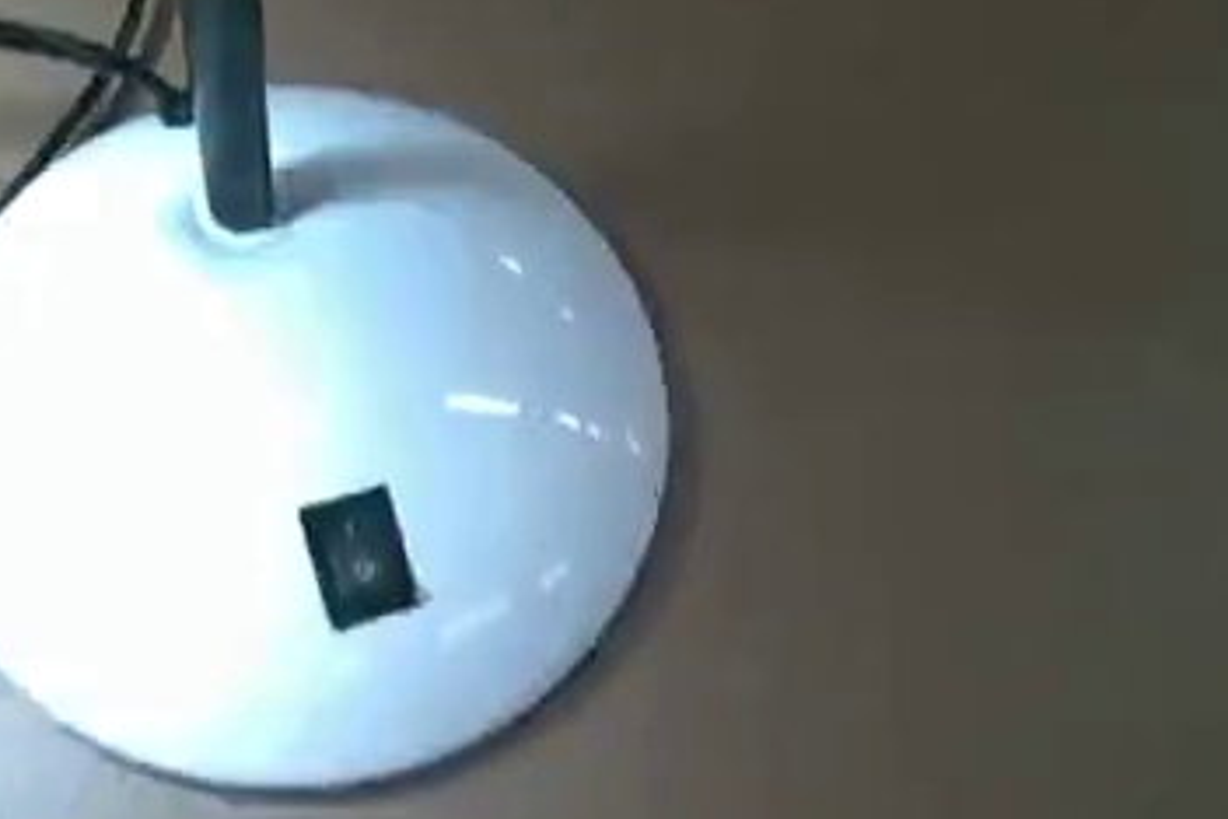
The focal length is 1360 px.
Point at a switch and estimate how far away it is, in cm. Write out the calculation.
Location: (358, 558)
Edges: (342, 498), (376, 616)
Size in the image = √((376 − 342)² + (616 − 498)²) = 123 px
Actual size ≈ 2.2 cm
Depth = focal length × actual size ÷ size in the image = 1360 × 2.2 ÷ 123 = 24.3 cm
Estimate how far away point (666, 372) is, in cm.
27.2
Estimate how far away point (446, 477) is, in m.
0.25
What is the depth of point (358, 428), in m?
0.25
